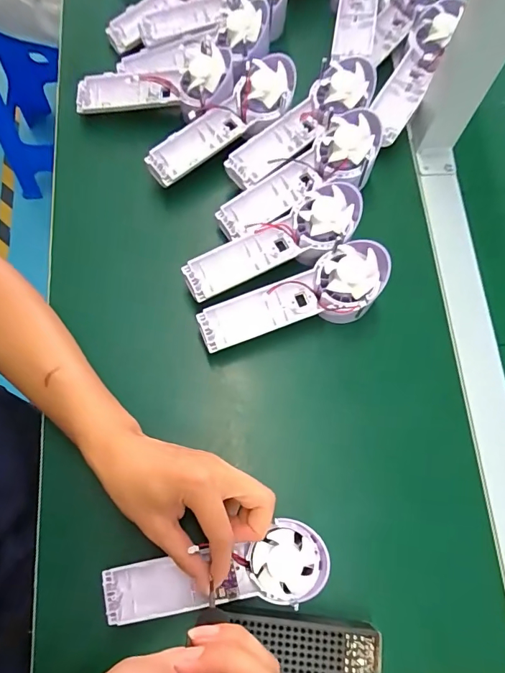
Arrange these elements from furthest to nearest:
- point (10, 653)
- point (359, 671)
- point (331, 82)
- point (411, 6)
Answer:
point (411, 6) > point (331, 82) > point (10, 653) > point (359, 671)

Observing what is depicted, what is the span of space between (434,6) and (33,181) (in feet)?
3.80

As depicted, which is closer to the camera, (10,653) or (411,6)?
(10,653)

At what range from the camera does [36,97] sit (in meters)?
1.42

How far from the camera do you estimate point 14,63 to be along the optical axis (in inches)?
50.38

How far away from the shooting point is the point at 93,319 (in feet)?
1.43

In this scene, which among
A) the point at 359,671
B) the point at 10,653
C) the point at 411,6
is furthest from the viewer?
the point at 411,6

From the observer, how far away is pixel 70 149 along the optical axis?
1.630ft

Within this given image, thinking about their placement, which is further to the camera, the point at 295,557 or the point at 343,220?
the point at 343,220

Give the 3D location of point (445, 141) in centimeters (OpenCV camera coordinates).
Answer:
(20.4, -19.8, 49.7)

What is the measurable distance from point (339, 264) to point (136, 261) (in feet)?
0.71

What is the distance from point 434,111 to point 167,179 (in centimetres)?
29.4

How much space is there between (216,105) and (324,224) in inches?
7.35

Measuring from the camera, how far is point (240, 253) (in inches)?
16.54

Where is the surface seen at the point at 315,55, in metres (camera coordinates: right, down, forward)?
(0.074, -0.340, 0.589)

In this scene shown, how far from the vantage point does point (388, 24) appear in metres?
0.55

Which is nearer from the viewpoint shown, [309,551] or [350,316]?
[309,551]

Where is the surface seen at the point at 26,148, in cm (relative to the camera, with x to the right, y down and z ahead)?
(-65.9, -52.3, 123.5)

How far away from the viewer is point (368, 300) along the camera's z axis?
387 millimetres

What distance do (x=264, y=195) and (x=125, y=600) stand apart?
0.41m

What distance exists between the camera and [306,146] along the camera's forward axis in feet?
1.52

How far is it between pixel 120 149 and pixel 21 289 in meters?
0.24

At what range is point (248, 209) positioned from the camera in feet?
1.47
